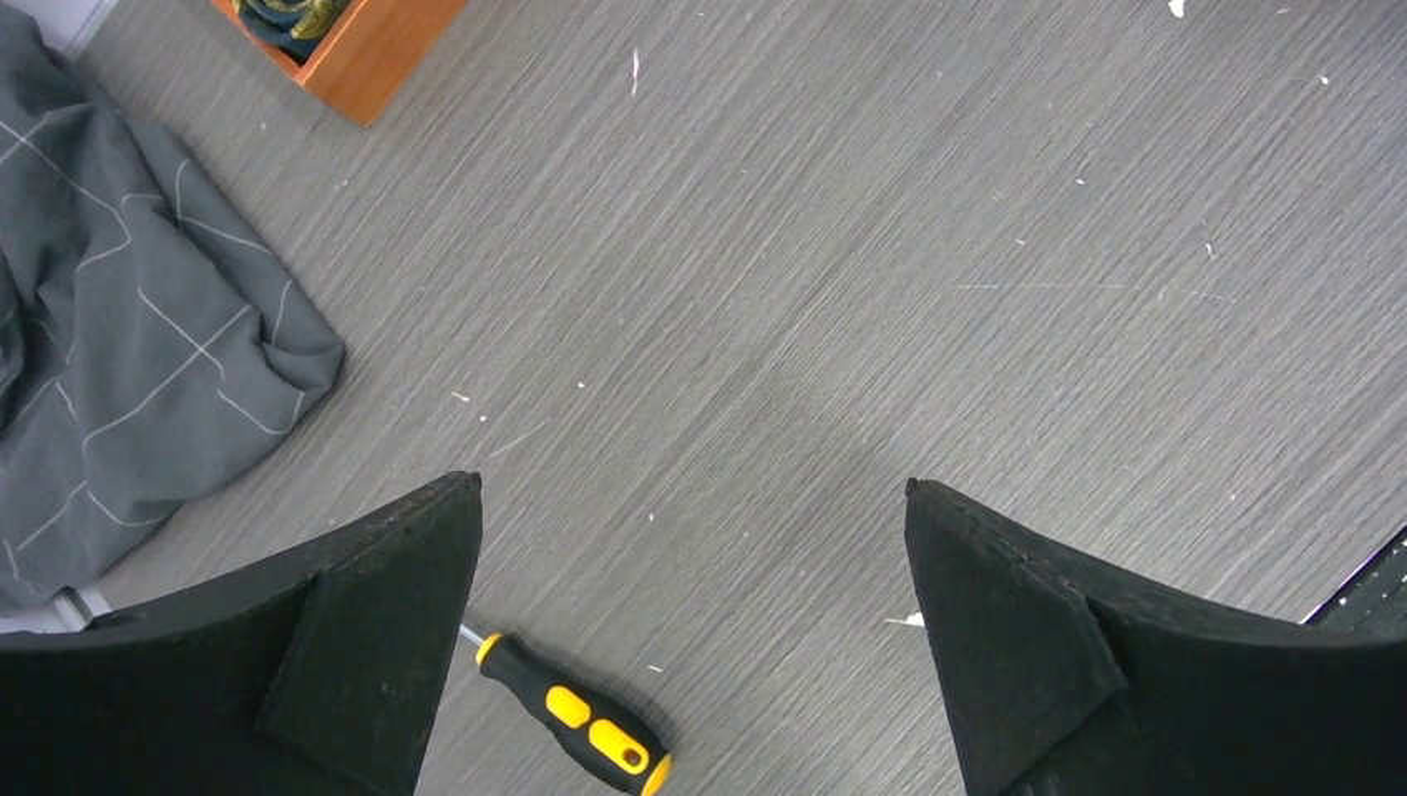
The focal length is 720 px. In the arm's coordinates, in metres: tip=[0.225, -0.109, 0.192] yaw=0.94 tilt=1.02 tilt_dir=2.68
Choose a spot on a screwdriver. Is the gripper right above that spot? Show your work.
Screwdriver: pixel (603, 733)
Spot straight below the gripper: (804, 491)
Error right in the image ≈ -0.085 m
Error up in the image ≈ -0.103 m
Image right, in the arm's axes = (cos(yaw), sin(yaw)) = (cos(0.94), sin(0.94)) = (0.590, 0.808)
Image up, in the arm's axes = (-sin(yaw), cos(yaw)) = (-0.808, 0.590)
Move = error right × image right + error up × image up = -0.085 × (0.590, 0.808) + (-0.103) × (-0.808, 0.590) = (0.033, -0.129) m
Target = tip + move = (0.225, -0.109) + (0.033, -0.129) = (0.258, -0.238) m
Length of the move = √(0.033² + (-0.129)²) = 0.133 m
Lined up (within 0.02 m)? 0.133 ≥ 0.02, so no
